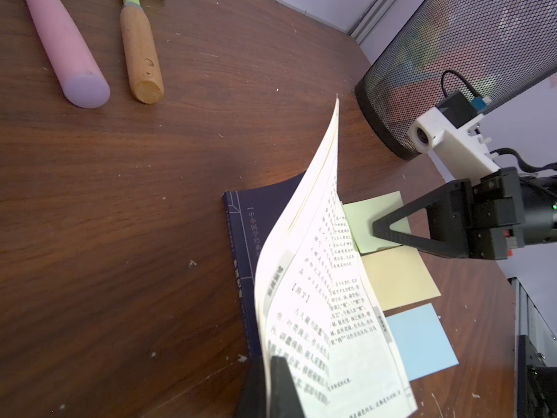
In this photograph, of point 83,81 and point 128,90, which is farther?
point 128,90

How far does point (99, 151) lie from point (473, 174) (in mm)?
322

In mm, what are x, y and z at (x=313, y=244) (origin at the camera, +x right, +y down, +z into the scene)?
(18, 18, 126)

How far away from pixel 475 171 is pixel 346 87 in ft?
0.943

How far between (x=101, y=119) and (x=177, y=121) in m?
0.053

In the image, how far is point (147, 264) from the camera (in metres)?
0.139

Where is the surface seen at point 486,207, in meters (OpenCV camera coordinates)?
(0.183, 0.000, 0.219)

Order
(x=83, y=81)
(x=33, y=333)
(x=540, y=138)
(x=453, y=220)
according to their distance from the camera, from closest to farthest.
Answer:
(x=33, y=333), (x=83, y=81), (x=453, y=220), (x=540, y=138)

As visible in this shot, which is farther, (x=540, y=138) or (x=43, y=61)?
(x=540, y=138)

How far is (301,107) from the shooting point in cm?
33.3

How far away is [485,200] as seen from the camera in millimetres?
230

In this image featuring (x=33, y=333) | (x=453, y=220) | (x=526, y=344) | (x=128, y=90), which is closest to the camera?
(x=33, y=333)

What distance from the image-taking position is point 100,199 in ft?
0.461

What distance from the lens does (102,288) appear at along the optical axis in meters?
0.122

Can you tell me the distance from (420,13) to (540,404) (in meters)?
0.574

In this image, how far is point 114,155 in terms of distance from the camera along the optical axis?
15.7 centimetres

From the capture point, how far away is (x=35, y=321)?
0.103 meters

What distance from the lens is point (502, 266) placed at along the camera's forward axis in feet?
2.013

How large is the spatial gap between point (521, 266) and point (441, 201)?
558 millimetres

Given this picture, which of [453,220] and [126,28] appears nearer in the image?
[126,28]

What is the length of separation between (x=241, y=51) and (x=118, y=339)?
0.311 m

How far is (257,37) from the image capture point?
34.6 cm

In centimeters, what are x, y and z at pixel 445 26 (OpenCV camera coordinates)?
(23.5, -24.0, 36.2)
